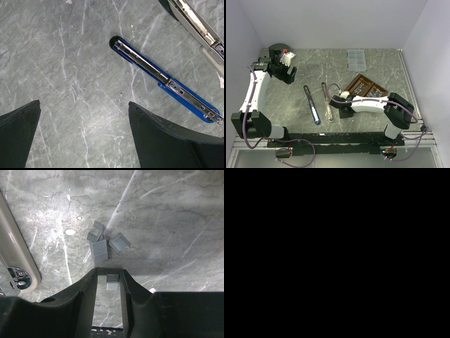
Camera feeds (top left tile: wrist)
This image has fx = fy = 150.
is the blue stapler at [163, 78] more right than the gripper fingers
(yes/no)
Yes
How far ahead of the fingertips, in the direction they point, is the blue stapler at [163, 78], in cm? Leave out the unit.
12.4
